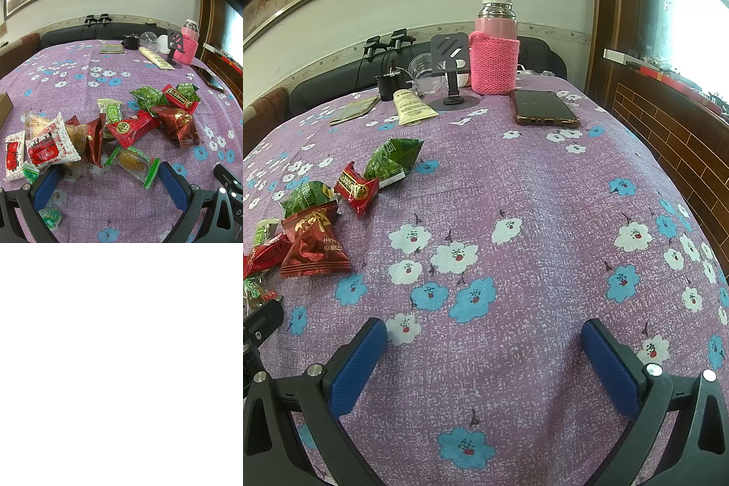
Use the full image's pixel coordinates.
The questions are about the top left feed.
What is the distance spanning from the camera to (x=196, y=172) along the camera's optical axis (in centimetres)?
10.8

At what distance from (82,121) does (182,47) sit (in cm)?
37.3

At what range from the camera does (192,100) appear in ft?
0.552

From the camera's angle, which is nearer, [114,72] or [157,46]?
[114,72]

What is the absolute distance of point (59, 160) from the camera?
76mm

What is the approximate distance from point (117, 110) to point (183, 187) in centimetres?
10.7

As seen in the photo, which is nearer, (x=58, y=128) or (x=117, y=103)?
(x=58, y=128)

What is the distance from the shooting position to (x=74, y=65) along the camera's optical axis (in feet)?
0.845

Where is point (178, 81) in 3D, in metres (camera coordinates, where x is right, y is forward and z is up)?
(0.135, 0.234, 0.093)

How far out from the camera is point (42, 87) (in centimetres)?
19.2

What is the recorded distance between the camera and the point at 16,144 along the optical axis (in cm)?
10.0

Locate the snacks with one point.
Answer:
[105, 129]

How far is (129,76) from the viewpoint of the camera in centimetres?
22.4

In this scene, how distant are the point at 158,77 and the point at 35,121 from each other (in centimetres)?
24.2

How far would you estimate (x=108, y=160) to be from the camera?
9.8 centimetres

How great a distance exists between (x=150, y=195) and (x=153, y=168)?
0.028 meters

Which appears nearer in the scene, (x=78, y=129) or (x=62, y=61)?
(x=78, y=129)

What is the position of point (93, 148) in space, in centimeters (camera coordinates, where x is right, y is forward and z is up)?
(-2.3, 8.9, -2.2)

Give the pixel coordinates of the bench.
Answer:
(65, 34)
